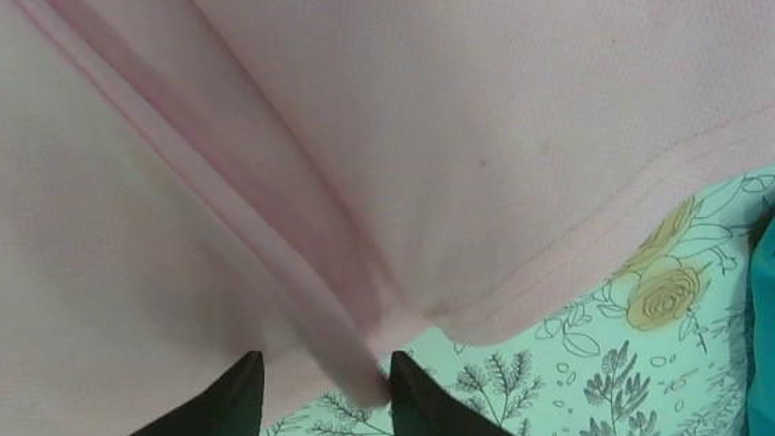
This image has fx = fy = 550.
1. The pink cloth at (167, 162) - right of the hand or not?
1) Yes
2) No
2
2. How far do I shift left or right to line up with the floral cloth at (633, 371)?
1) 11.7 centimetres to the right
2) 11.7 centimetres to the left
1
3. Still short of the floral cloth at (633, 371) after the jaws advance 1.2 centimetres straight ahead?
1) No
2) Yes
2
